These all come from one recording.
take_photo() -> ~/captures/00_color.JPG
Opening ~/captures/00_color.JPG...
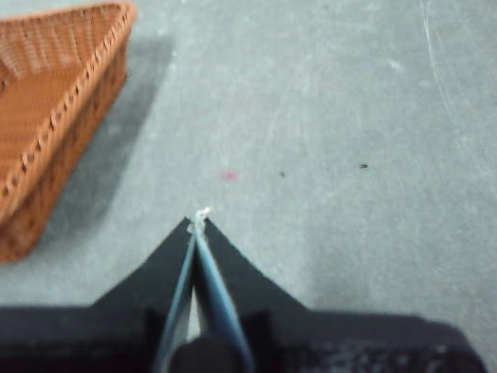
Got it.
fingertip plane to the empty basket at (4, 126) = 266 mm.
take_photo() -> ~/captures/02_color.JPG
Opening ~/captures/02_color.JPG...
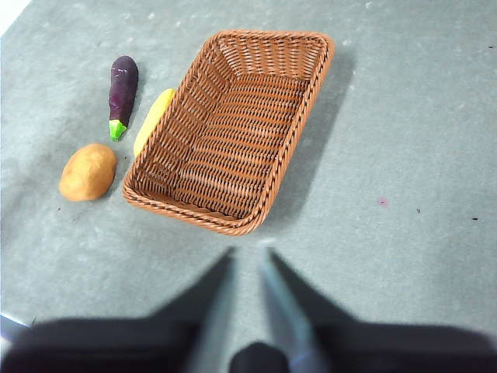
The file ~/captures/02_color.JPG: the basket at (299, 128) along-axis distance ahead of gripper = 276 mm.
